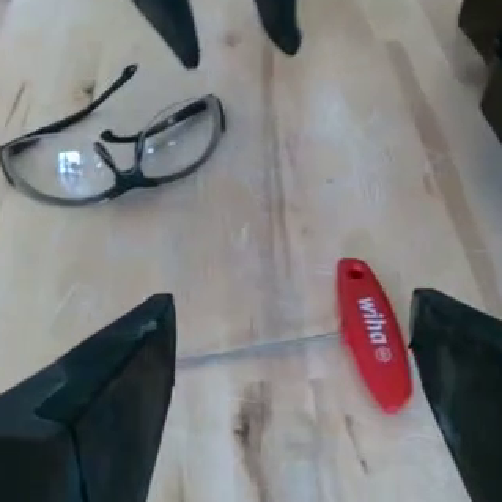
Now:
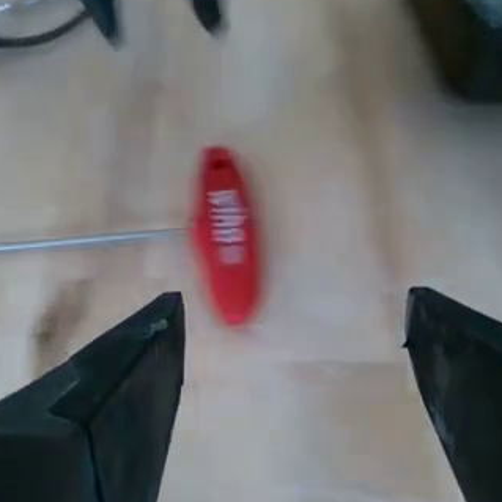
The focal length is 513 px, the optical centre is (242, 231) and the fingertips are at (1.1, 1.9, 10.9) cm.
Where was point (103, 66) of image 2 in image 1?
[240, 196]
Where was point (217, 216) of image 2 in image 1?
[366, 322]
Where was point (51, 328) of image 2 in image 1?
[245, 425]
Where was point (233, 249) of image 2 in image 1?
[384, 349]
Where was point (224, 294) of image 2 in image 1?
[378, 387]
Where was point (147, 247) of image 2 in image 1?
[308, 352]
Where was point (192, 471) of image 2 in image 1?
out of view
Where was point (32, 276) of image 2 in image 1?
[222, 379]
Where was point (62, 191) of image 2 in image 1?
[227, 306]
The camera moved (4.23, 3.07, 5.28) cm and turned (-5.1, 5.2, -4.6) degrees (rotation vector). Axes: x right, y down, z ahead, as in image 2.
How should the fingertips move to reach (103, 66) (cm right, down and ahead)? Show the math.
Match in image 1: (240, 196)
Lens distortion: small
Corrected for the turn = (240, 196) rotated by (5.1, -5.2, 4.6) degrees = (198, 148)
Parallax in x = 198 - 103 = 95 px
Pixels from centre = 198 - 242 = -44 px
Depth = (focal length × move right - pixels from centre × move ahead) / parallax = (513 × 4.23 - (-44) × 5.28) / 95 = (2169.99 - (-232.32)) / 95 = 2402.31 / 95 = 25.3 cm
Right of the camera = (x - centre x) × depth / focal length = (103 - 242) × 25.3 / 513 = -6.9 cm
Down from the camera = (y - centre y) × depth / focal length = (66 - 231) × 25.3 / 513 = -8.1 cm
Offset = (right, down, depth) - fingertips = (-6.9, -8.1, 25.3) - (1.1, 1.9, 10.9) = (-8.0, -10.0, 14.4) cm
Between the fingers? no
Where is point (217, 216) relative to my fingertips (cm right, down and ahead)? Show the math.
Match in image 1: (366, 322)
Lens distortion: small
Corrected for the turn = (366, 322) rotated by (5.1, -5.2, 4.6) degrees = (311, 282)
Parallax in x = 311 - 217 = 94 px
Pixels from centre = 311 - 242 = 69 px
Depth = (focal length × move right - pixels from centre × move ahead) / parallax = (513 × 4.23 - 69 × 5.28) / 94 = (2169.99 - 364.32) / 94 = 1805.67 / 94 = 19.2 cm
Right of the camera = (x - centre x) × depth / focal length = (217 - 242) × 19.2 / 513 = -0.9 cm
Down from the camera = (y - centre y) × depth / focal length = (216 - 231) × 19.2 / 513 = -0.6 cm
Offset = (right, down, depth) - fingertips = (-0.9, -0.6, 19.2) - (1.1, 1.9, 10.9) = (-2.0, -2.5, 8.3) cm
Between the fingers? no
